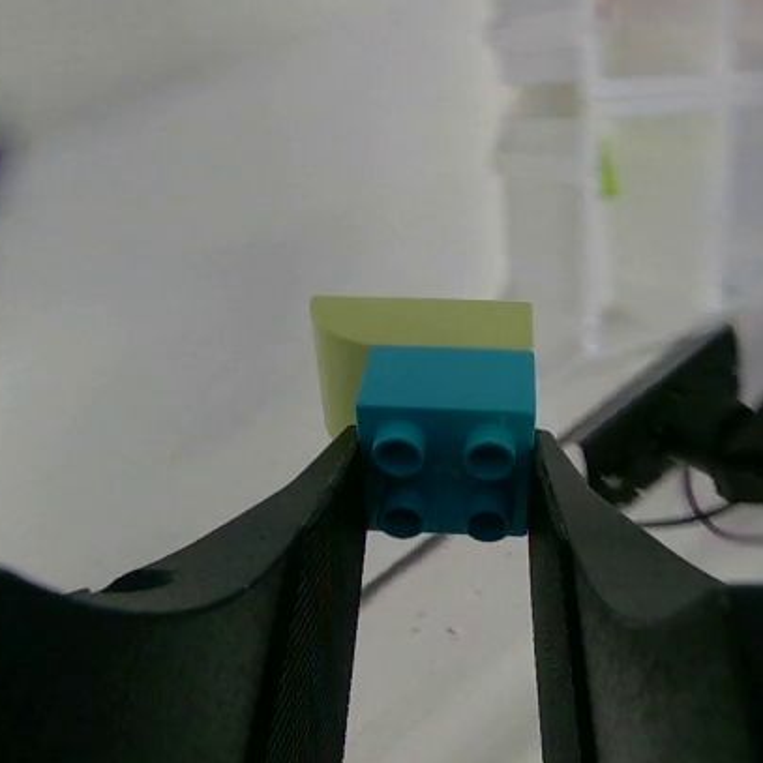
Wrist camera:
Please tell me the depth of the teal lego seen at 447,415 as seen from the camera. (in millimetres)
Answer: 122 millimetres
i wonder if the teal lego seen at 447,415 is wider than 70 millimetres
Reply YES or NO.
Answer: NO
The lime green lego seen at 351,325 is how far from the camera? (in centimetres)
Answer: 14 centimetres
